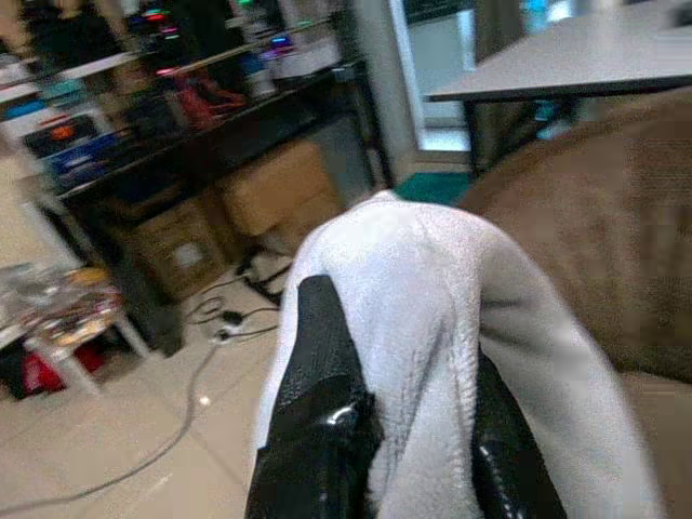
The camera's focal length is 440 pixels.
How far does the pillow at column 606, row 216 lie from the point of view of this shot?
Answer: Approximately 581 millimetres
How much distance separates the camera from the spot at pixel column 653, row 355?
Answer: Approximately 613 millimetres
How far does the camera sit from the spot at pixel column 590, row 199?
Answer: Approximately 586 millimetres
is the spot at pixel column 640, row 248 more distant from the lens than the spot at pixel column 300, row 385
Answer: Yes
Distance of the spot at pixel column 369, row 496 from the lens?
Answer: Approximately 60 millimetres
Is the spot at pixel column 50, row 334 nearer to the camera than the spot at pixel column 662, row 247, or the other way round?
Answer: The spot at pixel column 662, row 247
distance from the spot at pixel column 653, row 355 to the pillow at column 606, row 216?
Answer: Approximately 211 millimetres
